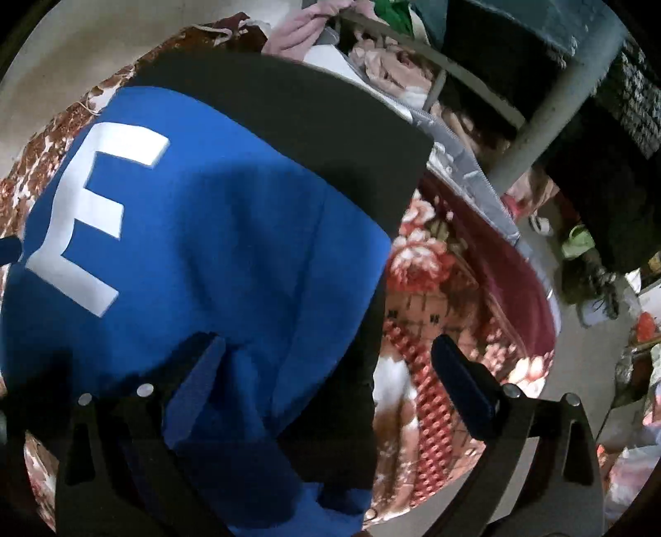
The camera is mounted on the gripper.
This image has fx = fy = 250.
larger camera distance point (478, 320) or point (376, 65):
point (376, 65)
larger camera distance point (460, 143) or point (484, 336):
point (460, 143)
larger camera distance point (481, 76) or point (450, 441):
point (481, 76)
point (396, 471) z-depth:
238mm
3D distance between point (460, 143) and point (484, 336):
322mm
